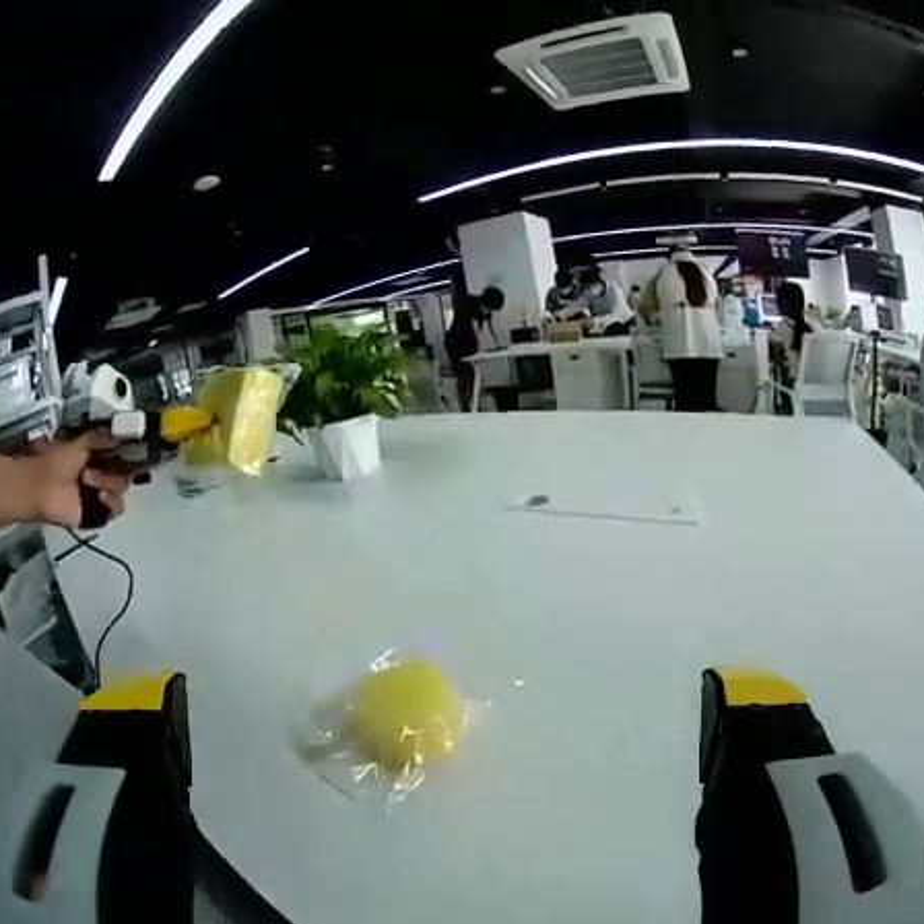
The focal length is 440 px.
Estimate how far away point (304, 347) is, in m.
0.83
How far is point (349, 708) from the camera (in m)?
0.33
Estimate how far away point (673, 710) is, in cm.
26.4
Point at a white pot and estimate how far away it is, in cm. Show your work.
Location: (347, 448)
Opposite edges: (316, 458), (378, 442)
Apparent size = sqrt((378 - 316)**2 + (458 - 442)**2) = 64 px
Physical size ~ 14.0 cm
Distance = focal length * physical size / apparent size = 440 * 14.0 / 64 = 96.2 cm
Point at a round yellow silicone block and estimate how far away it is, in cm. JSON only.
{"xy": [407, 712], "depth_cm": 28.1}
